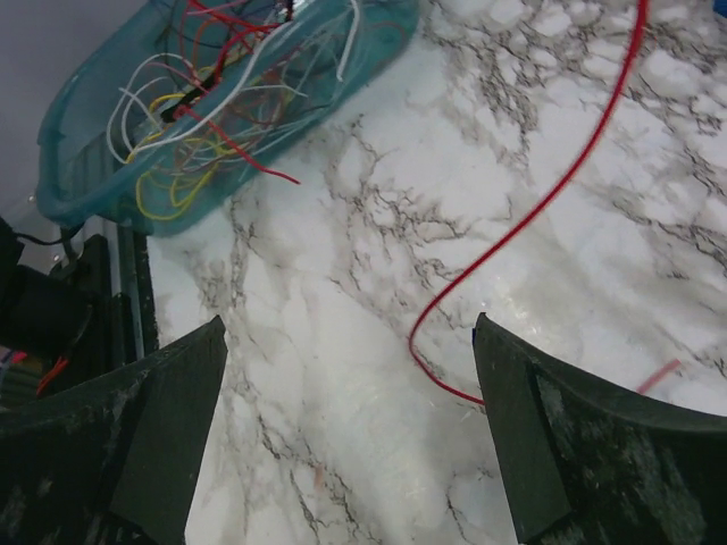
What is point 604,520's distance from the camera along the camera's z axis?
7.1cm

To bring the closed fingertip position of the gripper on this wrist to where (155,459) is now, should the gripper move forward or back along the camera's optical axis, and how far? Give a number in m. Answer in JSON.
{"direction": "back", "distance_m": 0.050}

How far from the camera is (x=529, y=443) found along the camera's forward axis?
0.332ft

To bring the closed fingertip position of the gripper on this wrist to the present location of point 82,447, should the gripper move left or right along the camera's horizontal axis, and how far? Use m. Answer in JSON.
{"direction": "left", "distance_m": 0.042}

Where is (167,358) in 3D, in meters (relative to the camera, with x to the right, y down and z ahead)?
(-0.049, 0.021, 0.110)

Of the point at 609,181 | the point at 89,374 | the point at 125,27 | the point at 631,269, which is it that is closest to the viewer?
the point at 631,269

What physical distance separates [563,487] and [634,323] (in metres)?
0.139

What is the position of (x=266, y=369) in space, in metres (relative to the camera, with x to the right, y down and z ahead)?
(-0.062, 0.059, 0.276)

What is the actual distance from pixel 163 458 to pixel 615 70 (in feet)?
0.976

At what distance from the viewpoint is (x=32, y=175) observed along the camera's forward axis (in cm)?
55.6

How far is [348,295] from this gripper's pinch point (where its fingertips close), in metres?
0.124

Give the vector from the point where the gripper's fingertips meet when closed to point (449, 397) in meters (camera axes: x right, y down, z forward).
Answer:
(0.046, 0.040, 0.069)

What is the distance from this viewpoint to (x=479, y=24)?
1.088ft

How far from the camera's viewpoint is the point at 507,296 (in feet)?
0.746

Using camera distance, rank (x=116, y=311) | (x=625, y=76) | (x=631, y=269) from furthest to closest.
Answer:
(x=116, y=311) > (x=625, y=76) > (x=631, y=269)

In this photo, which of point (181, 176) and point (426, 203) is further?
point (181, 176)

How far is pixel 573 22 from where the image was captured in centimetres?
29.2

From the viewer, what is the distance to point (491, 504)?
189 millimetres

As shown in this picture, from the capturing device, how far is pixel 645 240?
0.687ft

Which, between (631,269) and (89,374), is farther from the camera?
(89,374)

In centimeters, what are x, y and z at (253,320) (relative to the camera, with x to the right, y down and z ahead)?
(-7.6, 3.1, 29.9)

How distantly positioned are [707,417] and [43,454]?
10.5 cm

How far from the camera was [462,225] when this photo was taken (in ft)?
0.849

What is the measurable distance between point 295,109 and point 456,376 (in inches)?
9.38

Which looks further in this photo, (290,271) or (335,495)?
(290,271)

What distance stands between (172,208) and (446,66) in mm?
247

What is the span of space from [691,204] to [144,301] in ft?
1.227
